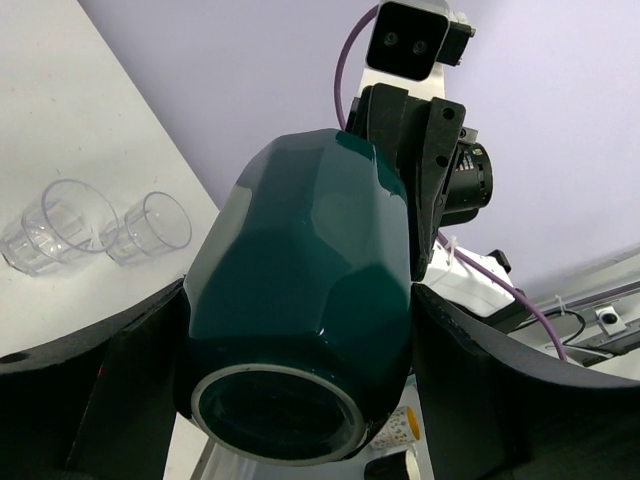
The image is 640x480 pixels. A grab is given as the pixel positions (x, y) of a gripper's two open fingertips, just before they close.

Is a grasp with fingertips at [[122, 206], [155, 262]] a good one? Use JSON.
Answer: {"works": true}

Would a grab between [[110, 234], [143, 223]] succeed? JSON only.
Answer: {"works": true}

